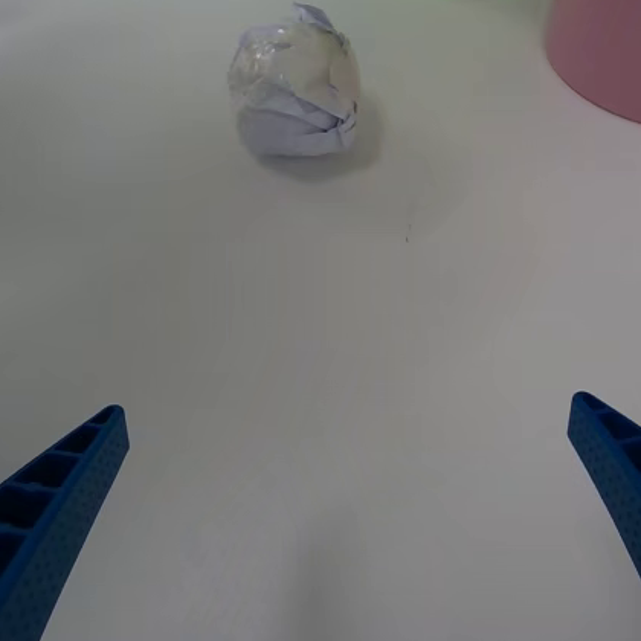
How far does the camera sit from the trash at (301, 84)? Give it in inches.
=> Its depth is about 11.8in.
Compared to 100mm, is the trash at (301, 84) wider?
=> No
